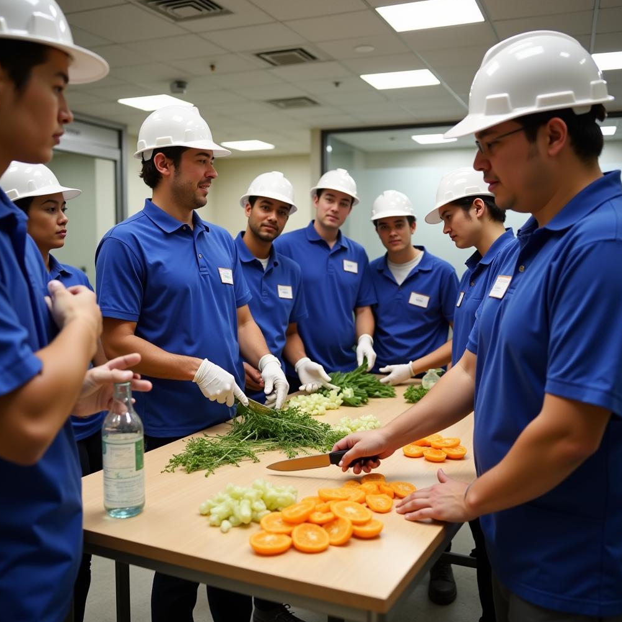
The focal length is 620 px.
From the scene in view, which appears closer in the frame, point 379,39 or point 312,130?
point 379,39

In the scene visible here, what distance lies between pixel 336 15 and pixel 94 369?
171 inches

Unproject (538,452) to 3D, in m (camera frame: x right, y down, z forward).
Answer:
(0.44, 0.27, 1.20)

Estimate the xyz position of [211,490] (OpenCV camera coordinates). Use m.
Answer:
(-0.28, 0.50, 1.73)

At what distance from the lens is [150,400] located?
7.67 ft

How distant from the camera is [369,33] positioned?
528 centimetres

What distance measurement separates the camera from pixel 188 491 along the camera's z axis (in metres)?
1.72

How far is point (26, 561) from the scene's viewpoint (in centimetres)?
110

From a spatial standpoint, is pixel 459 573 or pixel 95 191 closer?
pixel 459 573

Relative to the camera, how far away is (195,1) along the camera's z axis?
4600 millimetres

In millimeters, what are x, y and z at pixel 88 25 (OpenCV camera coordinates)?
(-1834, -2350, 5088)

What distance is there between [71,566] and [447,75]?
630cm

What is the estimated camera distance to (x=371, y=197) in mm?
8862

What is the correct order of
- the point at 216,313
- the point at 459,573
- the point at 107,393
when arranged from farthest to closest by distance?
the point at 459,573 > the point at 216,313 > the point at 107,393

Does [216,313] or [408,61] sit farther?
[408,61]

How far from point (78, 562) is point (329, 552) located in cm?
52

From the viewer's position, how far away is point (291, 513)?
1.46 m

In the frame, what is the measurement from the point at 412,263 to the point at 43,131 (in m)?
3.23

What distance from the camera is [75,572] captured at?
1226 mm

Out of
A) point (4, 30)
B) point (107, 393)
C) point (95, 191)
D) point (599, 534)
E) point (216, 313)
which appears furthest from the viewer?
point (95, 191)

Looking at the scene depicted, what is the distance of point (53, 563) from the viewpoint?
114 cm

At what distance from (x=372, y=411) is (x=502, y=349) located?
1.52 m

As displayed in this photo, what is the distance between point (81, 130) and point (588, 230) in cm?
831
